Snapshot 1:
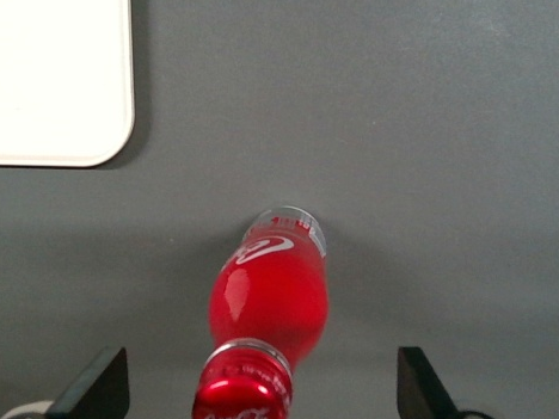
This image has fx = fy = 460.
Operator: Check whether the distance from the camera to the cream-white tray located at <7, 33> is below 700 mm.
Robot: Yep
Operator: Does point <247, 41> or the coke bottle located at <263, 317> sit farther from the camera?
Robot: Point <247, 41> is further away.
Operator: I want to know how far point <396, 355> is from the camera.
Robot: Roughly 315 mm.
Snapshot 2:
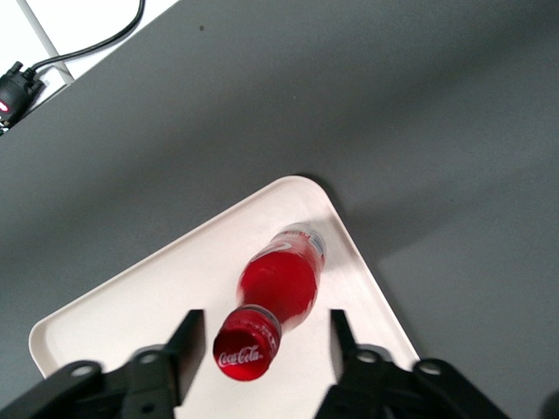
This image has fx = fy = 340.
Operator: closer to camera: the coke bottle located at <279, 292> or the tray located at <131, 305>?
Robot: The coke bottle is nearer the lens.
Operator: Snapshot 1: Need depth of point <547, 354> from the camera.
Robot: 309 mm, roughly.
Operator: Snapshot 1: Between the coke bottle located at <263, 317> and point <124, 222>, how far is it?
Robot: That's roughly 174 mm.
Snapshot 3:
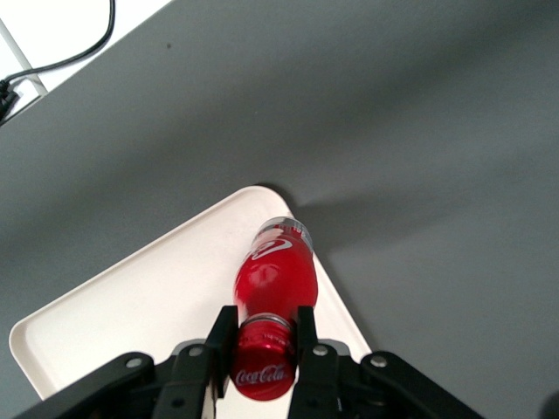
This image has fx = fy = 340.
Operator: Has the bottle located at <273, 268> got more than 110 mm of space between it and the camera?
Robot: Yep
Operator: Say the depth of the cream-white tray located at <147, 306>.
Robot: Maybe 373 mm.
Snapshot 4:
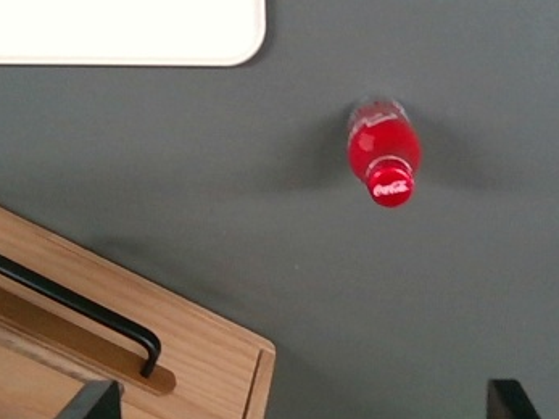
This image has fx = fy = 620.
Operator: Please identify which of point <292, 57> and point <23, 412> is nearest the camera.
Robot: Looks like point <23, 412>.
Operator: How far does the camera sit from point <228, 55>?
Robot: Maybe 523 mm.
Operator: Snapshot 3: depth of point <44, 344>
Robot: Looks like 396 mm.
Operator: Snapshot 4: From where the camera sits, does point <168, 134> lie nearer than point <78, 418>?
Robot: Nope
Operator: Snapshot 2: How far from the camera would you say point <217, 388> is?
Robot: I'd say 349 mm.
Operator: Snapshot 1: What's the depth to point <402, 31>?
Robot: Its depth is about 274 mm.
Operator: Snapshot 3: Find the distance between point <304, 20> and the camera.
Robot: 312 mm.
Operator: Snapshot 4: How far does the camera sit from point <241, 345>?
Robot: Roughly 583 mm from the viewpoint.
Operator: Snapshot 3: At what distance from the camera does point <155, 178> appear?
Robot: Looks like 350 mm.
